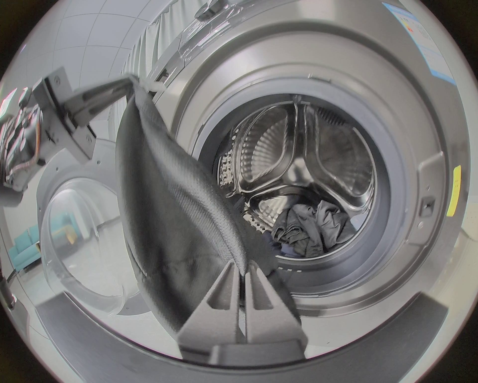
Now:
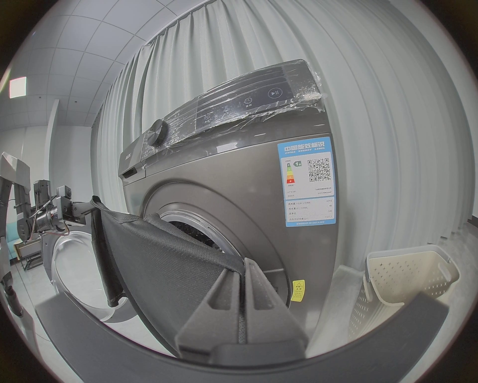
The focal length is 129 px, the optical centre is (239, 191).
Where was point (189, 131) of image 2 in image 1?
out of view
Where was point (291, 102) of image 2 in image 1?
out of view
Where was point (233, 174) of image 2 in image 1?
out of view
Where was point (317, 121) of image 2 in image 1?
out of view
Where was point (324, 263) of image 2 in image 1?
out of view
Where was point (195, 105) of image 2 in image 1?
out of view
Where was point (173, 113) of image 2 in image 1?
out of view
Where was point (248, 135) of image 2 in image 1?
out of view
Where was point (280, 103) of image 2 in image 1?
out of view
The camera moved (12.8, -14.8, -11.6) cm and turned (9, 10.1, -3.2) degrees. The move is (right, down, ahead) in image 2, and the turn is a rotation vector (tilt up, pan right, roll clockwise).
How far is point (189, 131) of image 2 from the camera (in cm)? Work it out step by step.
In image 1: out of view, so can't triangulate
Depth: about 19.8 cm
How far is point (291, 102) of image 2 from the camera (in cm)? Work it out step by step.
In image 1: out of view, so can't triangulate
Depth: about 13.0 cm
